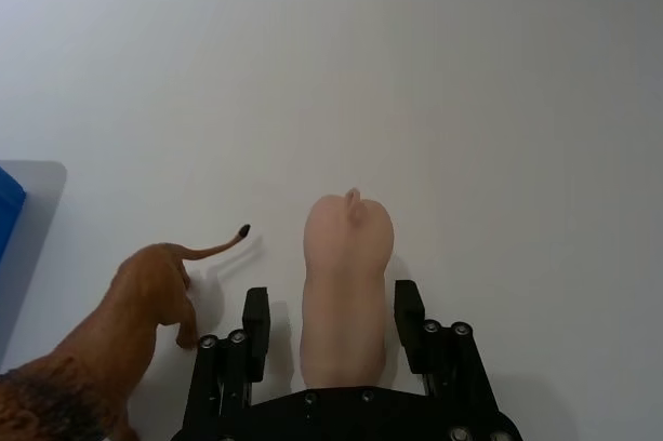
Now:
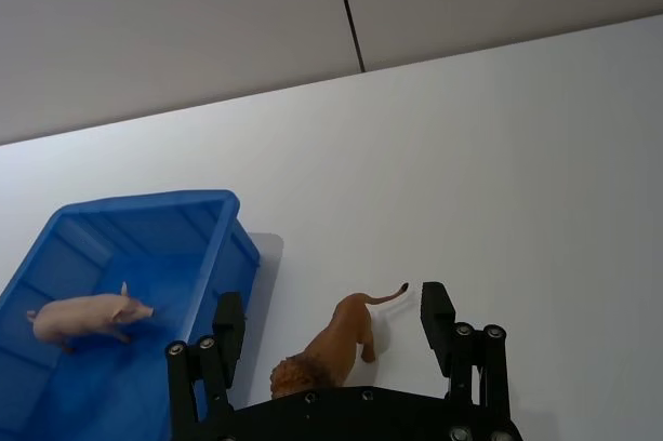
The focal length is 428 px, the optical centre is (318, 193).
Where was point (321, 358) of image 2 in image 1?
[75, 365]
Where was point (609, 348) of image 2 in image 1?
[515, 297]
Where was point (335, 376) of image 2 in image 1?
[98, 395]
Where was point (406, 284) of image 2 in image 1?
[246, 227]
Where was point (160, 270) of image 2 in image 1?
out of view
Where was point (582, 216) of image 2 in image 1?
[478, 129]
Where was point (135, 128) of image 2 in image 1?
out of view
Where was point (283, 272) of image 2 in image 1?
[62, 219]
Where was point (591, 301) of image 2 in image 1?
[491, 236]
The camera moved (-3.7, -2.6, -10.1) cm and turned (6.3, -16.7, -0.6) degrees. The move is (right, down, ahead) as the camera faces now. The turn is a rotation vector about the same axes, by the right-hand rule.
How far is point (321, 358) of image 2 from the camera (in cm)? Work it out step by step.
Same point in image 1: (75, 365)
Lens distortion: small
Corrected for the turn = (75, 365) rotated by (-6.3, 16.7, 0.6) degrees = (211, 398)
Parallax in x = 211 - 321 = -110 px
Pixels from centre = 211 - 318 = -107 px
Depth = (focal length * move right - pixels from centre * move ahead) / parallax = (428 * (-3.7) - (-107) * (-10.1)) / (-110) = (-1583.6 - 1080.7) / (-110) = -2664.3 / (-110) = 24.2 cm
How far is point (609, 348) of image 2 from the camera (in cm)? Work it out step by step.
Same point in image 1: (515, 297)
Lens distortion: small
Corrected for the turn = (515, 297) rotated by (-6.3, 16.7, 0.6) degrees = (707, 381)
Parallax in x = 707 - 609 = 98 px
Pixels from centre = 707 - 318 = 389 px
Depth = (focal length * move right - pixels from centre * move ahead) / parallax = (428 * (-3.7) - 389 * (-10.1)) / 98 = (-1583.6 - (-3928.9)) / 98 = 2345.3 / 98 = 23.9 cm
